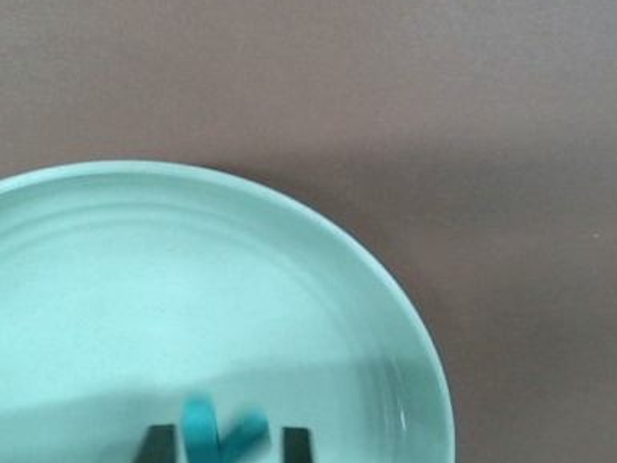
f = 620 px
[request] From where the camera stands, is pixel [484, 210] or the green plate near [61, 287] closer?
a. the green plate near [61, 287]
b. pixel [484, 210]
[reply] a.
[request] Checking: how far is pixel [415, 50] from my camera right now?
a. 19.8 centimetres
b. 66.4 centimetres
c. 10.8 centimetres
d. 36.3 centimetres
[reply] a.
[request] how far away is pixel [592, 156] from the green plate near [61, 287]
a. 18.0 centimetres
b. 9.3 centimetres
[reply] a.
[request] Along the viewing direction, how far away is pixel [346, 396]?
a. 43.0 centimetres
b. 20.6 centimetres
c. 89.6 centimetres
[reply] b.
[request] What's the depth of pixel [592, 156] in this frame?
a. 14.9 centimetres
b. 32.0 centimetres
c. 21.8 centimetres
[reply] c.
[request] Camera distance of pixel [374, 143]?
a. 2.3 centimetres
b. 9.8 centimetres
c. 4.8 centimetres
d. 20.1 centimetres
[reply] d.
